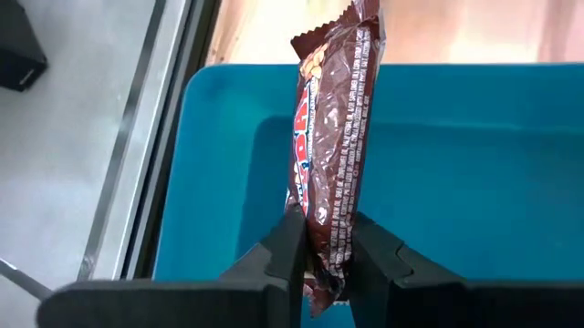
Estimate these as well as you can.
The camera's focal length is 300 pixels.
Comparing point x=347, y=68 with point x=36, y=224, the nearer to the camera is point x=347, y=68.
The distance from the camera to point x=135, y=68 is 146cm.
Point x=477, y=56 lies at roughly 18cm from the camera.
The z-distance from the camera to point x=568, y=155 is 16cm.
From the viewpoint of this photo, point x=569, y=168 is 16cm away.
